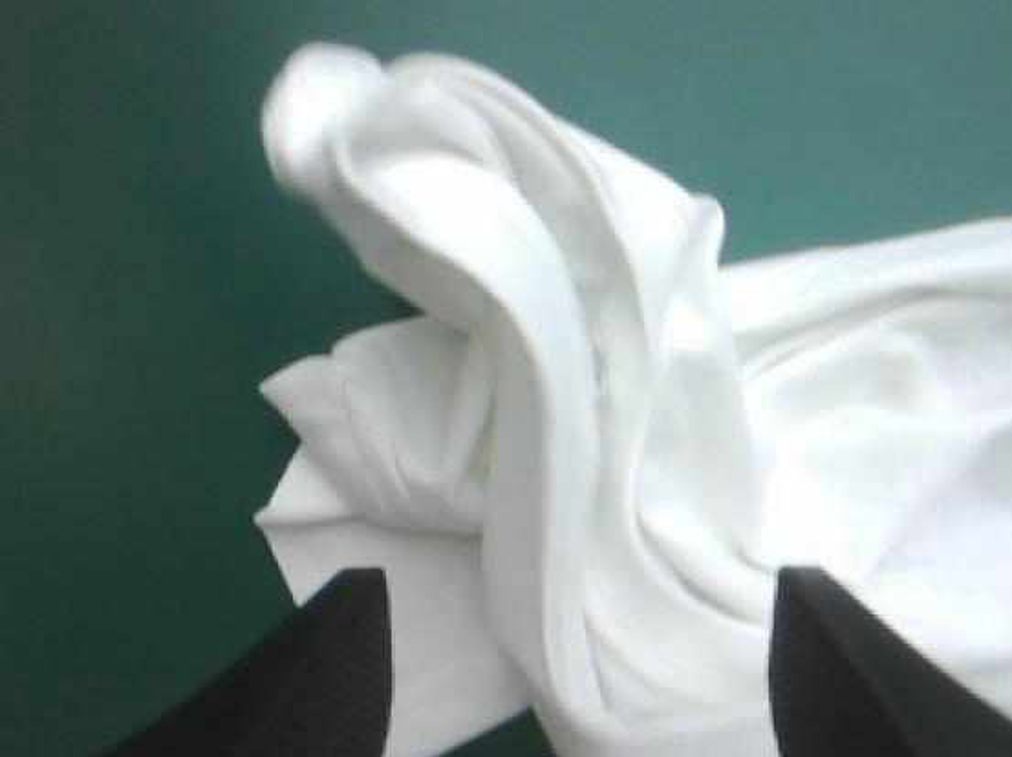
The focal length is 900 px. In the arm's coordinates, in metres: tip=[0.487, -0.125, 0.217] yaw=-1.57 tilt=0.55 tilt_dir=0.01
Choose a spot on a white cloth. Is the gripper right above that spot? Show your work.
White cloth: pixel (615, 549)
Where the gripper would land: (589, 597)
Offset right in the image: about 0.007 m
Offset up in the image: about 0.012 m
Image right, in the arm's axes = (cos(yaw), sin(yaw)) = (cos(-1.57), sin(-1.57)) = (0.001, -1.000)
Image up, in the arm's axes = (-sin(yaw), cos(yaw)) = (1.000, 0.001)
Move = offset right * image right + offset up * image up = 0.007 * (0.001, -1.000) + 0.012 * (1.000, 0.001) = (0.012, -0.007) m
Goal = tip + move = (0.487, -0.125) + (0.012, -0.007) = (0.499, -0.132) m
Length of the move = sqrt(0.012^2 + (-0.007)^2) = 0.014 m
Lined up (within 0.02 m)? 0.014 < 0.02, so yes
